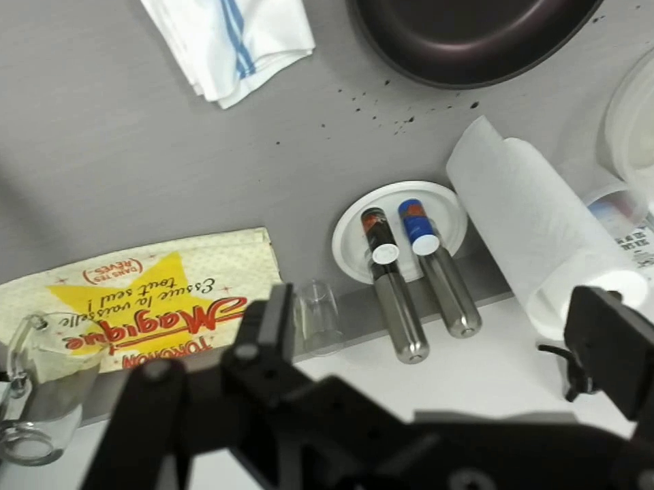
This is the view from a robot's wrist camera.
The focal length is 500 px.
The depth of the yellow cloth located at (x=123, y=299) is 0.832 m.
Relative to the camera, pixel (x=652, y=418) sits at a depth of 0.089 m.
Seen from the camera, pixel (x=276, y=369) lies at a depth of 0.109 m.
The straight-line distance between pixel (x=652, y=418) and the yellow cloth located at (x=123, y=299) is 0.843 m.
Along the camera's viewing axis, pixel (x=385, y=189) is 0.715 m out.
